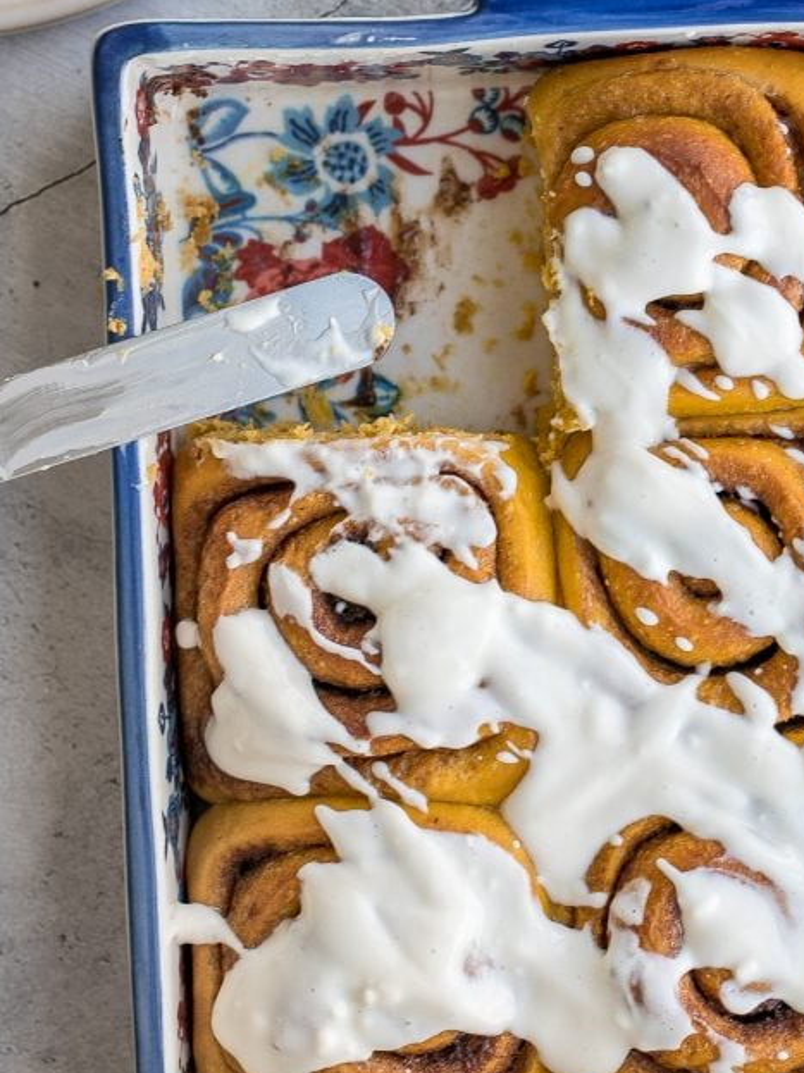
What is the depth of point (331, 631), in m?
0.722
